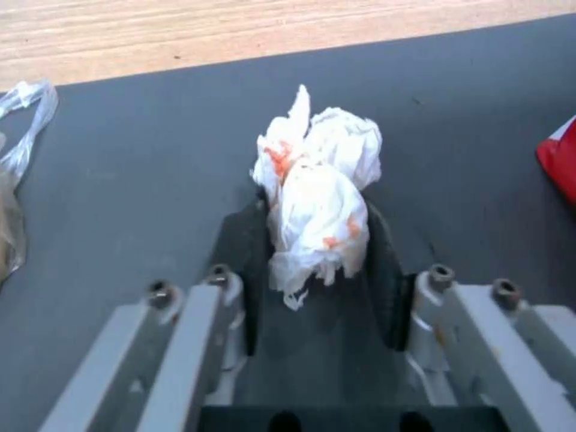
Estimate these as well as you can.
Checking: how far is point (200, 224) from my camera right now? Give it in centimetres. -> 12.4 centimetres
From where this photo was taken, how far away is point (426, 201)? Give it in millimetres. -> 136 millimetres
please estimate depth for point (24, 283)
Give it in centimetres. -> 10.9 centimetres
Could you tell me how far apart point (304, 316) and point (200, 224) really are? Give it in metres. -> 0.053 metres
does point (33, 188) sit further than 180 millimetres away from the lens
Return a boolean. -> false
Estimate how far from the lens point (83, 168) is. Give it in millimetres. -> 134 millimetres
